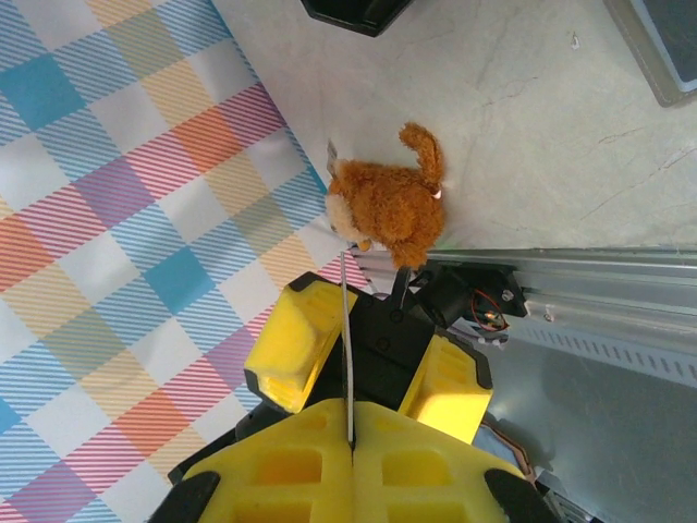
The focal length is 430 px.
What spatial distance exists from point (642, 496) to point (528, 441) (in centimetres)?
18.8

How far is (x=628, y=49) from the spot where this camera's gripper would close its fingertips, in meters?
0.290

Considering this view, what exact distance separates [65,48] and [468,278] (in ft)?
2.243

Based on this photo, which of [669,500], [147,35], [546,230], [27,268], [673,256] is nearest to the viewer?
[673,256]

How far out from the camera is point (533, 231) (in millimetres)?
416

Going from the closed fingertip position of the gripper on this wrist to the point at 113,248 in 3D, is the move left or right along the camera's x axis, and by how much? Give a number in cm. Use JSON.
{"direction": "left", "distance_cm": 36.9}

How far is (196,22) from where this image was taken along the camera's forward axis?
71.9 centimetres

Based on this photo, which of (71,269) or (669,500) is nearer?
(669,500)

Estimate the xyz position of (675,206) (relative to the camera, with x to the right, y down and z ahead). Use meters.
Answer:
(0.229, -0.039, 0.292)

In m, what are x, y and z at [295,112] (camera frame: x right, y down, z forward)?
(-0.076, -0.238, 0.677)

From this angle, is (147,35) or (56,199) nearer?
(56,199)

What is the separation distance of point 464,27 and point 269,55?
0.376 meters

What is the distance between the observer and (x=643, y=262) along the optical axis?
13.25 inches

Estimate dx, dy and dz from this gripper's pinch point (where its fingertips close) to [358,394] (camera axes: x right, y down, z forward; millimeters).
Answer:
(6, 26, 104)

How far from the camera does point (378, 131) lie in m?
0.525

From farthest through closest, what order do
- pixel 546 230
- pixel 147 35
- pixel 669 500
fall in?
1. pixel 147 35
2. pixel 669 500
3. pixel 546 230

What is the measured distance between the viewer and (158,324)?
0.714 meters

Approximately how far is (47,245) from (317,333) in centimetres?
67.3

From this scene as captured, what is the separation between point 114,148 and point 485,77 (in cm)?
58.1

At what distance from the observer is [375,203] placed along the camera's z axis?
0.487m

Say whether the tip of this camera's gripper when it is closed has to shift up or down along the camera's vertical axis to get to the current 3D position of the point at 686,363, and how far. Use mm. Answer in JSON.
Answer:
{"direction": "down", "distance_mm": 50}

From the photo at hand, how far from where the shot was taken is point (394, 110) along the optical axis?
0.476 m

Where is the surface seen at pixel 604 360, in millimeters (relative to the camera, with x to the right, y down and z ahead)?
(271, 101, 440)

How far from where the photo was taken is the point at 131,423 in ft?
2.303

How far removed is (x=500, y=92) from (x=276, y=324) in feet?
0.979

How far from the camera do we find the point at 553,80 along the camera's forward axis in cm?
30.9

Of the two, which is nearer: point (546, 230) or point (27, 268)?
point (546, 230)
